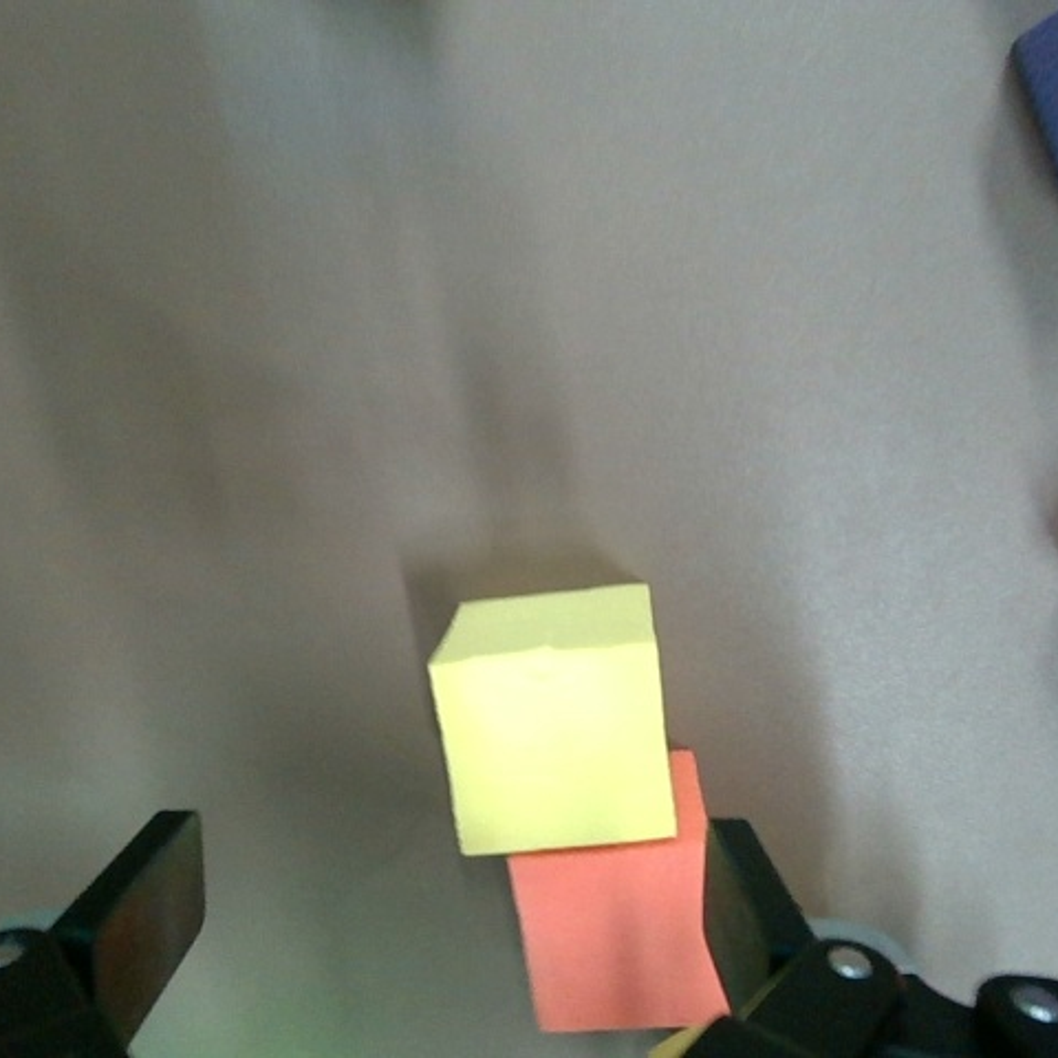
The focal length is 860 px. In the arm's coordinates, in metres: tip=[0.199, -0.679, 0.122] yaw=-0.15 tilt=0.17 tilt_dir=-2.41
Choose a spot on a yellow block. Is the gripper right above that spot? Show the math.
Yellow block: pixel (549, 715)
Where the gripper would land: (498, 714)
Offset right in the image: about 0.014 m
Offset up in the image: about 0.000 m
Image right, in the arm's axes = (cos(yaw), sin(yaw)) = (cos(-0.15), sin(-0.15)) = (0.989, -0.149)
Image up, in the arm's axes = (-sin(yaw), cos(yaw)) = (0.149, 0.989)
Move = offset right * image right + offset up * image up = 0.014 * (0.989, -0.149) + 0.000 * (0.149, 0.989) = (0.014, -0.002) m
Target = tip + move = (0.199, -0.679) + (0.014, -0.002) = (0.213, -0.681) m
Distance to move = sqrt(0.014^2 + (-0.002)^2) = 0.014 m
Lined up (within 0.02 m)? 0.014 < 0.02, so yes
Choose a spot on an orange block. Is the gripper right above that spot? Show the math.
Orange block: pixel (616, 929)
Where the gripper would land: (498, 714)
Offset right in the image: about 0.031 m
Offset up in the image: about -0.067 m
Image right, in the arm's axes = (cos(yaw), sin(yaw)) = (cos(-0.15), sin(-0.15)) = (0.989, -0.149)
Image up, in the arm's axes = (-sin(yaw), cos(yaw)) = (0.149, 0.989)
Move = offset right * image right + offset up * image up = 0.031 * (0.989, -0.149) + (-0.067) * (0.149, 0.989) = (0.021, -0.071) m
Target = tip + move = (0.199, -0.679) + (0.021, -0.071) = (0.220, -0.750) m
Distance to move = sqrt(0.021^2 + (-0.071)^2) = 0.074 m
Lined up (within 0.02 m)? 0.074 >= 0.02, so no
